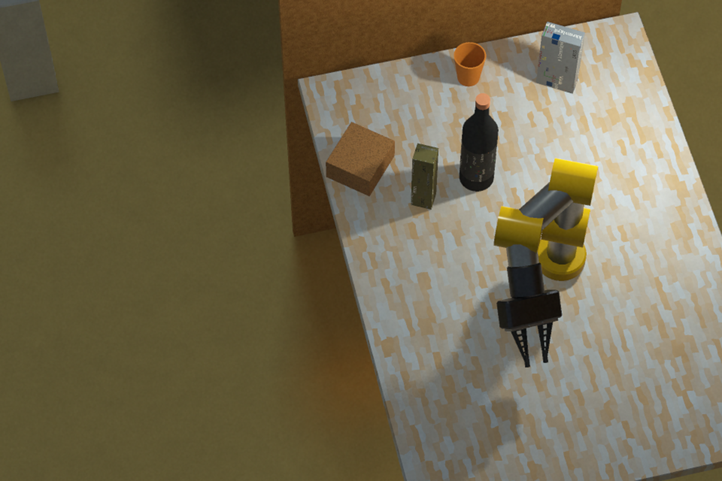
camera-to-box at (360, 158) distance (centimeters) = 455
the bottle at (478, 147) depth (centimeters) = 443
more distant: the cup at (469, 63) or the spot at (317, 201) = spot at (317, 201)
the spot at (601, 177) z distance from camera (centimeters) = 460
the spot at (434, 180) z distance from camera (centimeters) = 448
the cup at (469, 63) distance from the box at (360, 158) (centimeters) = 37
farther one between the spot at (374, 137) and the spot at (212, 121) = spot at (212, 121)
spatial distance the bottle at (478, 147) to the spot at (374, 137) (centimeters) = 26
